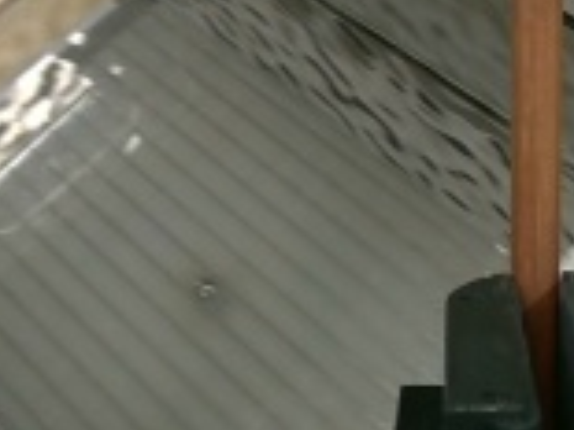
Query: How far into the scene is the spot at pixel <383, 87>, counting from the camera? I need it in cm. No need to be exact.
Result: About 24 cm.
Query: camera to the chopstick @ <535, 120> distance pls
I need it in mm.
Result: 87 mm from the camera.
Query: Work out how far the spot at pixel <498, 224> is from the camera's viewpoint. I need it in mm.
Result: 245 mm, roughly.
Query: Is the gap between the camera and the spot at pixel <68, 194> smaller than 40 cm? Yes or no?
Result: yes
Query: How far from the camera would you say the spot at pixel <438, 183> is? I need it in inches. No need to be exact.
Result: The spot at pixel <438, 183> sits about 10 in away.
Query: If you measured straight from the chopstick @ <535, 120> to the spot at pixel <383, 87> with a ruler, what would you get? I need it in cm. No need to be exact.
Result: ~15 cm
